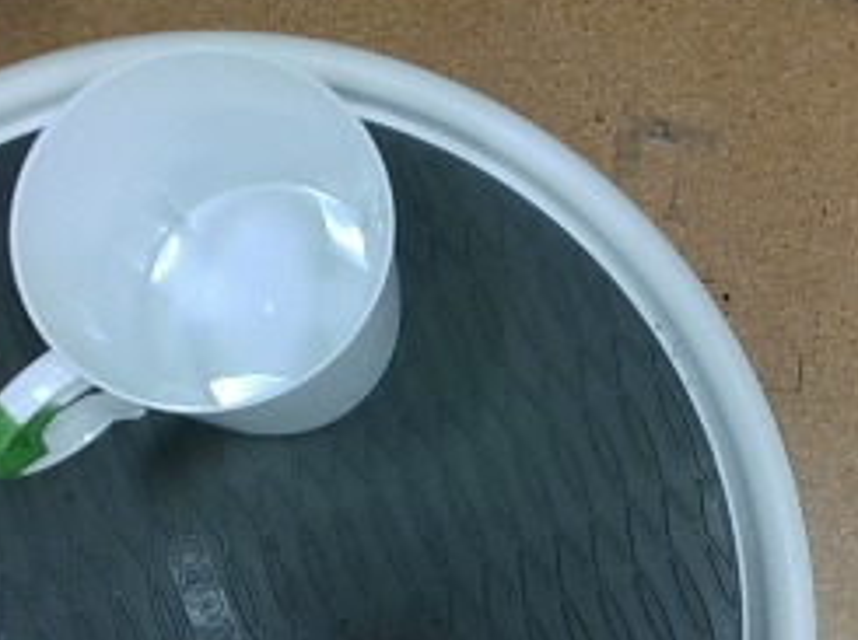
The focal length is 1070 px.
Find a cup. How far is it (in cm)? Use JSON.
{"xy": [201, 232], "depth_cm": 27.3}
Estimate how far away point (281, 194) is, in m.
0.275
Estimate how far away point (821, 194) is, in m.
0.476
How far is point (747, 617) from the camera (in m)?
0.269
